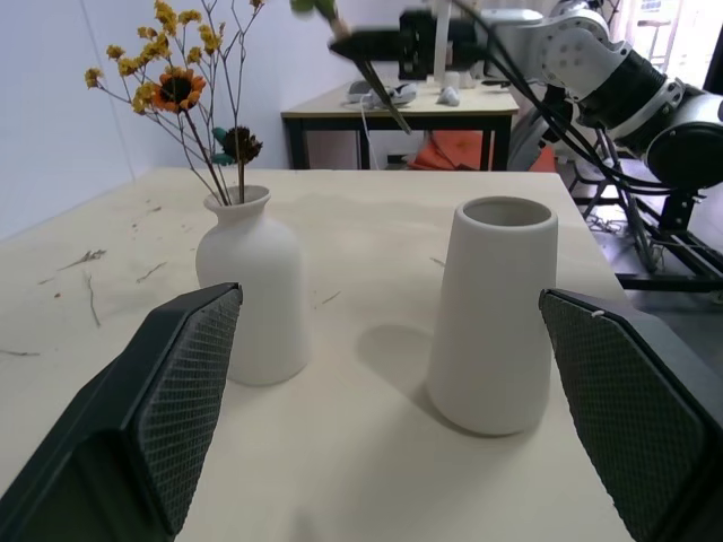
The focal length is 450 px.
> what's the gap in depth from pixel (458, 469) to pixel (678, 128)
75 millimetres
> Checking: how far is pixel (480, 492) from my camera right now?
252 millimetres
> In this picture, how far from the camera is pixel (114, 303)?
473 millimetres
